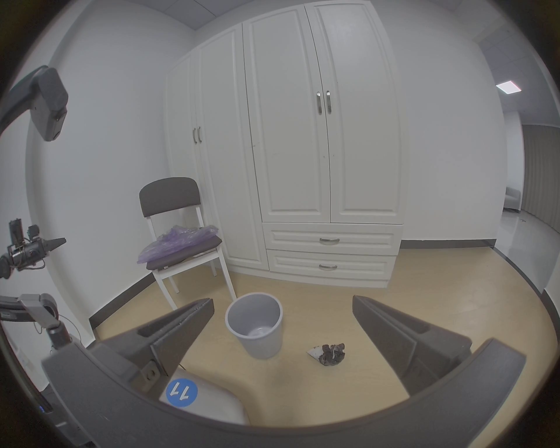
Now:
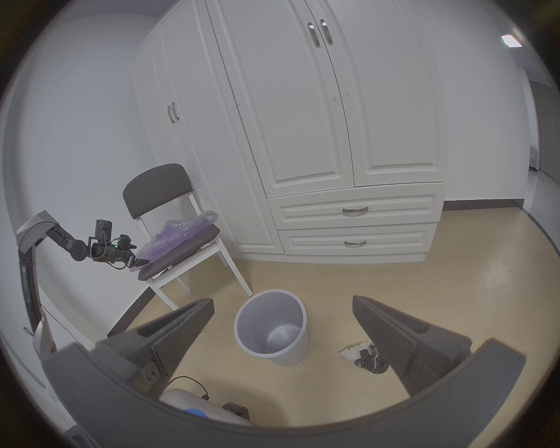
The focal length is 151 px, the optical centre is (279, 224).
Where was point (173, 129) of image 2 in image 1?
[194, 149]
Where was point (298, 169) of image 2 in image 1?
[290, 203]
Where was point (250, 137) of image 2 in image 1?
[257, 173]
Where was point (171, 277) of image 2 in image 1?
[175, 272]
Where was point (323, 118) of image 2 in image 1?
[314, 169]
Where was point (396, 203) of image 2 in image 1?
[362, 238]
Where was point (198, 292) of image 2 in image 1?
[186, 294]
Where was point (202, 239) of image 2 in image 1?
[204, 247]
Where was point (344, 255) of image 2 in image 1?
[318, 276]
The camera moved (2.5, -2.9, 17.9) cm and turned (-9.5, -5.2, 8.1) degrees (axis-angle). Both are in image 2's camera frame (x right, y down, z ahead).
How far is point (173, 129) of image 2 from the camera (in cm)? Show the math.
Match in image 1: (194, 149)
Lens distortion: too large to triangulate
Estimated depth: about 66.5 cm
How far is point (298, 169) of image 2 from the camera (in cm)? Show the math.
Match in image 1: (290, 203)
Lens distortion: small
With the camera's turn undone = (290, 203) rotated by (9.5, 5.2, -8.1) degrees = (300, 174)
Shift in y = 174 - 169 = 5 px, too small to triangulate
Estimated depth: about 59.9 cm
